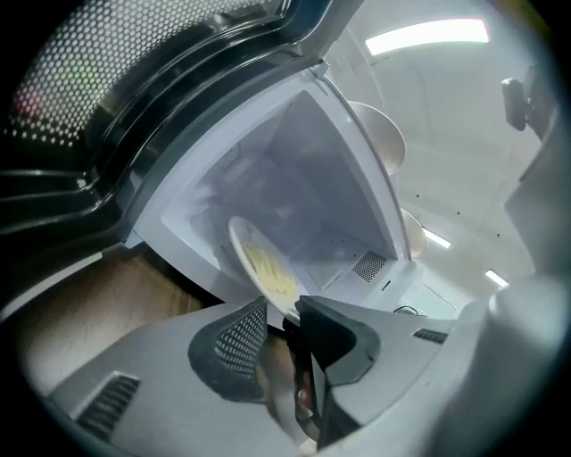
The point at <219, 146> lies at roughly 9.2 centimeters from the camera.
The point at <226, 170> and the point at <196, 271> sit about 22.5 centimeters from each other.
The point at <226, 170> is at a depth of 25.9 centimeters.
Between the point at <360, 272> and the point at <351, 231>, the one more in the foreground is the point at <360, 272>.
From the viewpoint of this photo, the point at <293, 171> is 30.7 centimeters away.
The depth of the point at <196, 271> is 10.8 centimeters.
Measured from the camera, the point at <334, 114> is 10.3 centimeters away.
